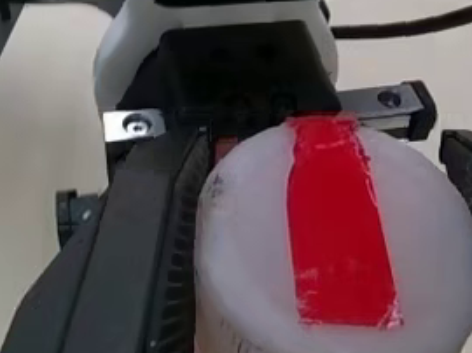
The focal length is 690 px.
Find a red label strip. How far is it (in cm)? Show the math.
Pixel: (338, 243)
Edges: (288, 232), (378, 216)
Apparent size = sqrt((378 - 288)**2 + (232 - 216)**2) = 91 px
Actual size ~ 1.1 cm
Distance = focal length * actual size / apparent size = 690 * 1.1 / 91 = 8.3 cm
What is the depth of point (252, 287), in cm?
7.8
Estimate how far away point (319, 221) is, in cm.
8.3
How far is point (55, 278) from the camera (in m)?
0.068
